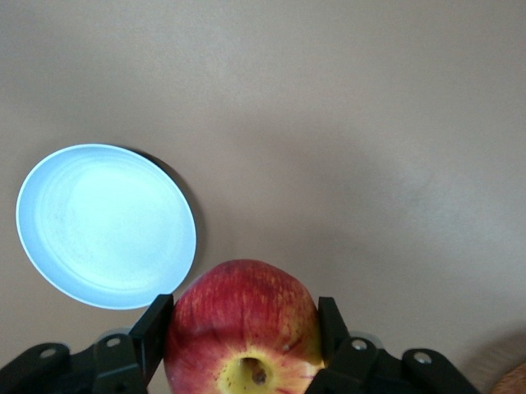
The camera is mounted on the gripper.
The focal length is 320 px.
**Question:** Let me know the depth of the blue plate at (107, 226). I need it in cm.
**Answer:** Around 37.4 centimetres.

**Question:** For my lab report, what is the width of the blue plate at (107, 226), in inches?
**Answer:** Around 7.9 inches.

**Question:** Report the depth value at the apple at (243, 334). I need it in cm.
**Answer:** Around 11.7 centimetres.

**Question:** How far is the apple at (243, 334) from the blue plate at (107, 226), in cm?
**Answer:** Around 31.4 centimetres.

